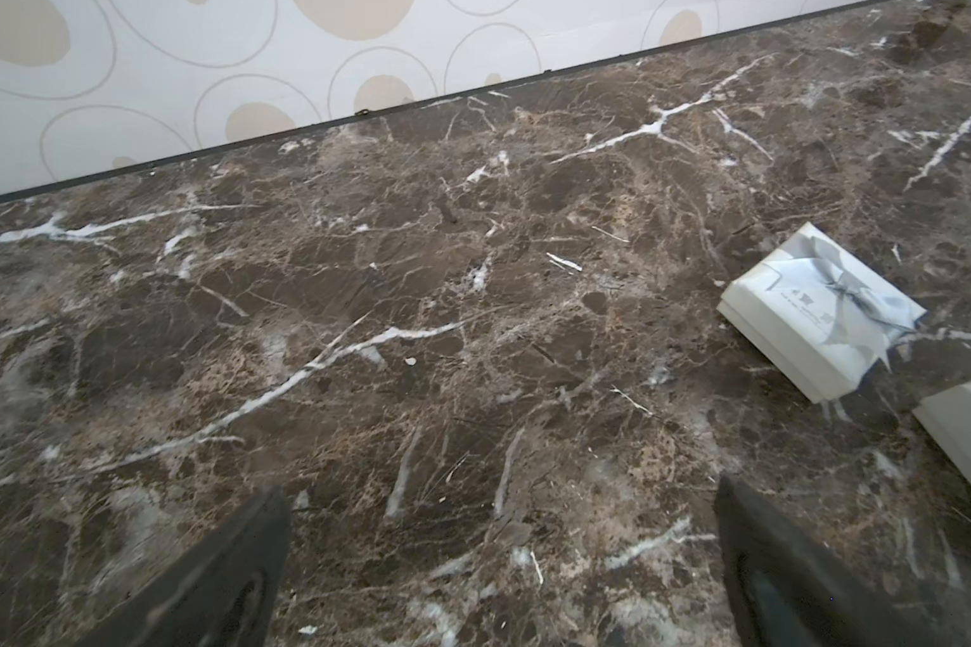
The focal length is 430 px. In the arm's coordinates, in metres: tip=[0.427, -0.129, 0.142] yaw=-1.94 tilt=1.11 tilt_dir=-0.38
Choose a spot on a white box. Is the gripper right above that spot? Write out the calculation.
White box: at (821, 308)
Where the gripper would land: (498, 558)
Error right in the image ≈ 0.176 m
Error up in the image ≈ 0.103 m
Image right, in the arm's axes = (cos(yaw), sin(yaw)) = (cos(-1.94), sin(-1.94)) = (-0.361, -0.933)
Image up, in the arm's axes = (-sin(yaw), cos(yaw)) = (0.933, -0.361)
Move = error right × image right + error up × image up = 0.176 × (-0.361, -0.933) + 0.103 × (0.933, -0.361) = (0.033, -0.201) m
Target = tip + move = (0.427, -0.129) + (0.033, -0.201) = (0.460, -0.330) m
Length of the move = √(0.033² + (-0.201)²) = 0.204 m
Lined up (within 0.02 m)? 0.204 ≥ 0.02, so no
